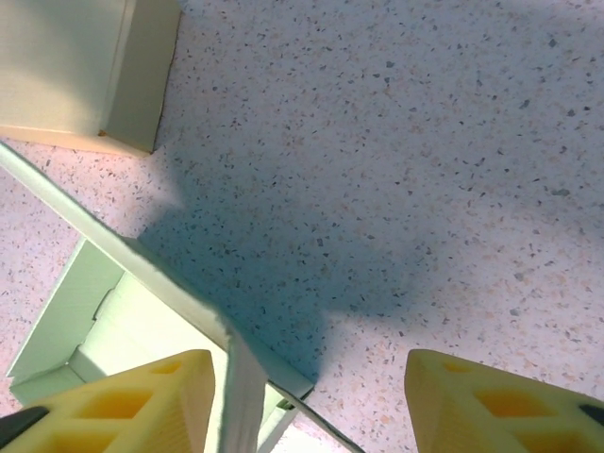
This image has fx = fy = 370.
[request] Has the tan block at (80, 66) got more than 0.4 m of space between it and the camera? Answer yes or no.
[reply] no
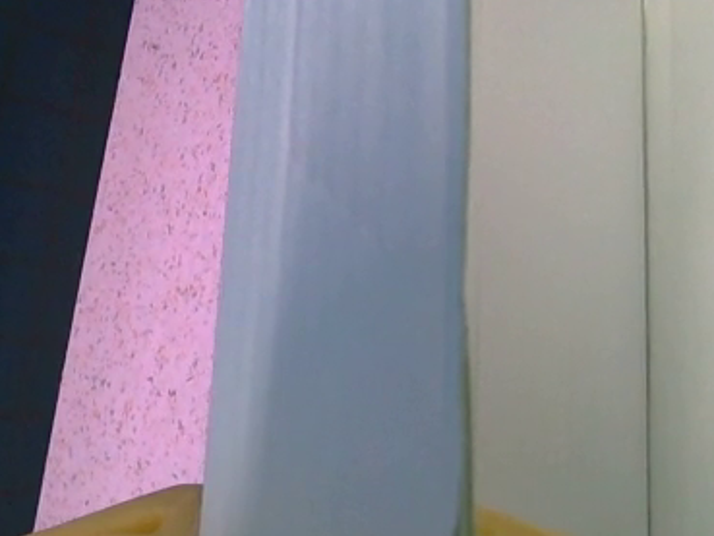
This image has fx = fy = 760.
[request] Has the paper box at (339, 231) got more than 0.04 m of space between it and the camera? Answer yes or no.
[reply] yes
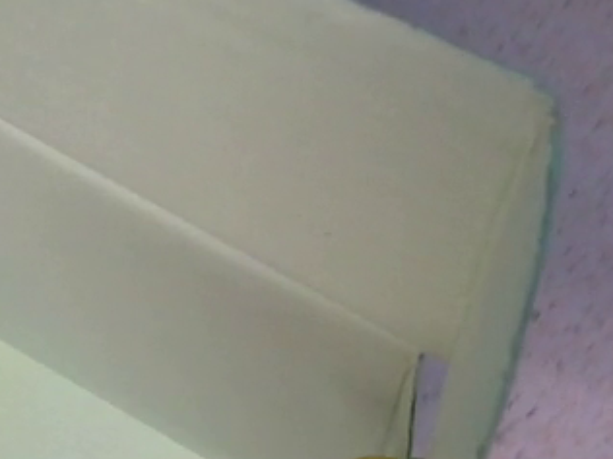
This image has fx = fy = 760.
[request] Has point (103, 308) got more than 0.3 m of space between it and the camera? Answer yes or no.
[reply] no
